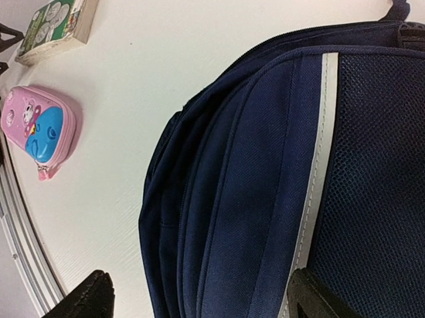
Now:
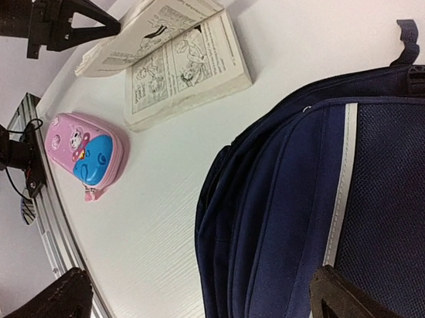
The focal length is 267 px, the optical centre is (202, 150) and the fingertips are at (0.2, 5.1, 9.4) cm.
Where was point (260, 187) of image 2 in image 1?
[213, 160]
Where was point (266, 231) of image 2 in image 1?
[218, 218]
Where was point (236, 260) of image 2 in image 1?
[184, 251]
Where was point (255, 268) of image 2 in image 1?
[206, 263]
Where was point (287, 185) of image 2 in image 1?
[244, 157]
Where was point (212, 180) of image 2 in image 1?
[159, 153]
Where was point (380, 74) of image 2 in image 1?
[365, 28]
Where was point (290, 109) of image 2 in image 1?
[253, 65]
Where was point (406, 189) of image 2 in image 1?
[404, 166]
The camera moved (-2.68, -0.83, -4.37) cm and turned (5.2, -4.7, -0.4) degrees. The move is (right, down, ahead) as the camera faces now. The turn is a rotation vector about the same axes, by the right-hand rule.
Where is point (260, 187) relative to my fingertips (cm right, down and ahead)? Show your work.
Match in image 1: (213, 160)
Lens distortion: small
Without the rotation = (213, 160) rotated by (-5.2, 4.7, 0.4) degrees = (235, 185)
Shift in x = 235 - 260 = -25 px
Pixels from centre = 235 - 202 = 33 px
Depth = (focal length * move right - pixels from centre * move ahead) / shift = (267 * (-2.68) - 33 * (-4.37)) / (-25) = (-715.56 - (-144.21)) / (-25) = -571.35 / (-25) = 22.9 cm
Right of the camera = (x - centre x) * depth / focal length = (260 - 202) * 22.9 / 267 = 5.0 cm
Down from the camera = (y - centre y) * depth / focal length = (187 - 150) * 22.9 / 267 = 3.2 cm
From the fingertips = (right, down, depth) - fingertips = (5.0, 3.2, 22.9) - (0.2, 5.1, 9.4) = (4.8, -1.9, 13.5) cm
Between the fingers? no
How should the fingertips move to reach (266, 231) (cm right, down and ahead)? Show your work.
Match in image 1: (218, 218)
Lens distortion: too large to triangulate
Estimated depth: about 18.8 cm
Right of the camera: about 4.8 cm
Down from the camera: about 6.1 cm
From the fingertips = (right, down, depth) - fingertips = (4.8, 6.1, 18.8) - (0.2, 5.1, 9.4) = (4.6, 1.0, 9.4) cm
Between the fingers? no
